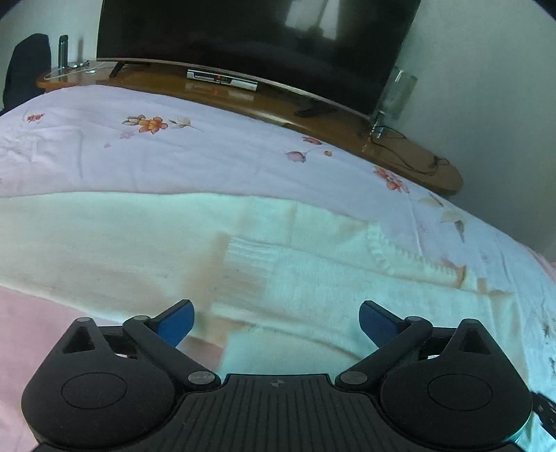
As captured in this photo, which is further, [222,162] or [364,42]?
[364,42]

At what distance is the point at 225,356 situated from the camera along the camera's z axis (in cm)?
14.6

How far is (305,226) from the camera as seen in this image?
257 millimetres

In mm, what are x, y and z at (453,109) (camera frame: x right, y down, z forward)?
(763, -566, 831)

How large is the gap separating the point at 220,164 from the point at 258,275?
159 millimetres

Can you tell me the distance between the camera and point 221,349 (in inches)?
5.91

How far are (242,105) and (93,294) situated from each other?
74.8 cm

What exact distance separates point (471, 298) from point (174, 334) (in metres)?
0.33

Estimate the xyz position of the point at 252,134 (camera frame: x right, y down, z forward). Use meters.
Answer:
(-0.040, -0.162, 0.375)

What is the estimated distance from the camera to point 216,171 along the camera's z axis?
0.28 metres

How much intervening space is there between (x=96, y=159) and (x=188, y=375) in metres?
0.29

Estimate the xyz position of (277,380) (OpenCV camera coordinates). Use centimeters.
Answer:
(0.0, 3.7, 6.1)

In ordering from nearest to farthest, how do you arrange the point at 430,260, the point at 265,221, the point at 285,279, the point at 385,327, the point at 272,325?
the point at 385,327 < the point at 272,325 < the point at 285,279 < the point at 265,221 < the point at 430,260

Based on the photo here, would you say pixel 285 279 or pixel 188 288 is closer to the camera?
pixel 188 288

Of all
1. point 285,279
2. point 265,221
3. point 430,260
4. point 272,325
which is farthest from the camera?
point 430,260

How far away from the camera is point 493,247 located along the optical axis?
38.3 cm

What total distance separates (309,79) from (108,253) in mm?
803

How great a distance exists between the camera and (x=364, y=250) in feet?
0.84

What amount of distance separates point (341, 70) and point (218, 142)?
23.81 inches

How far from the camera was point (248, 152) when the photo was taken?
13.11 inches

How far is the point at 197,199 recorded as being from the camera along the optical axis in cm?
24.3

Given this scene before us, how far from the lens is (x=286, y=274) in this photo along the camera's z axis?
208 mm

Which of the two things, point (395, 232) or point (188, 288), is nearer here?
point (188, 288)
